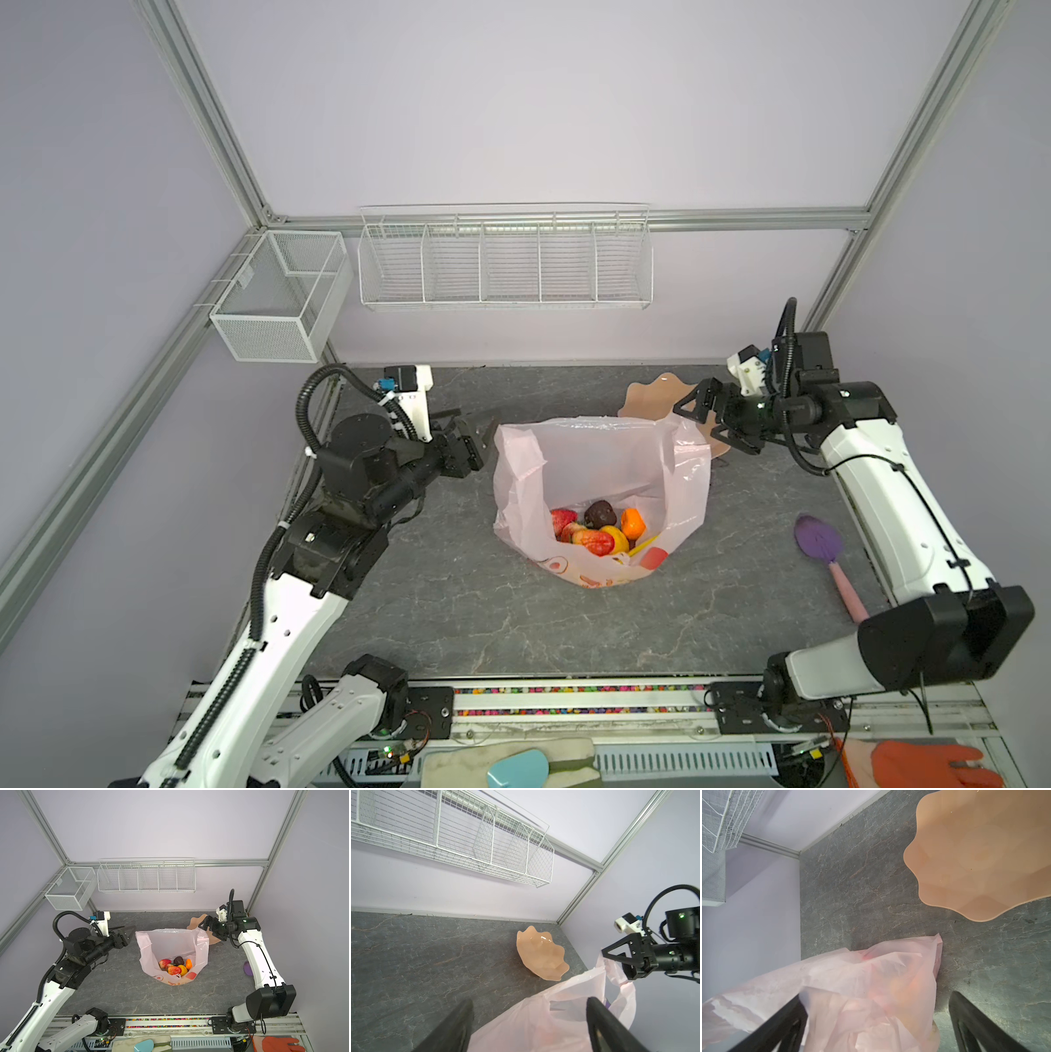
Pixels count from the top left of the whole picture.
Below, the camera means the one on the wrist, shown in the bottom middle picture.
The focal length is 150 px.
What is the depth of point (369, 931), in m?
0.423
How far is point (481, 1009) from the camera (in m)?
0.425
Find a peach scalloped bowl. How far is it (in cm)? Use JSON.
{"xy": [538, 957], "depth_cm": 66.9}
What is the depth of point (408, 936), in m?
0.466
